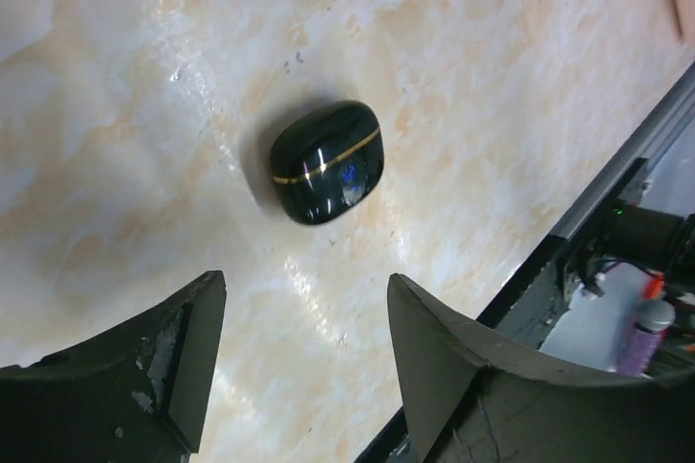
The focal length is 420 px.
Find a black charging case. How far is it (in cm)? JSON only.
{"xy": [325, 149], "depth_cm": 15.8}
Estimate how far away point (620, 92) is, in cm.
39.1
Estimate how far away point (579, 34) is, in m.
0.304
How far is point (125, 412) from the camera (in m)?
0.070
